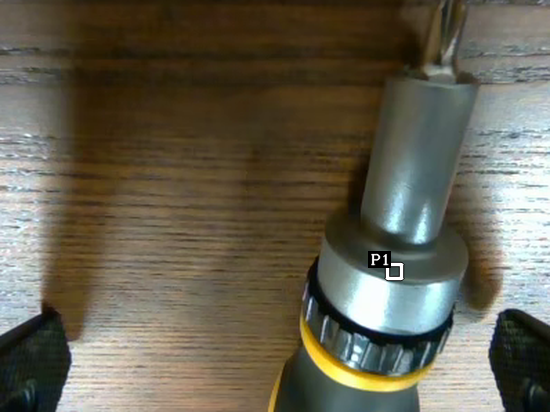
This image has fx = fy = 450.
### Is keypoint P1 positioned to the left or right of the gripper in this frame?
right

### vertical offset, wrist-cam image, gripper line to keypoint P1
up 3.2 cm

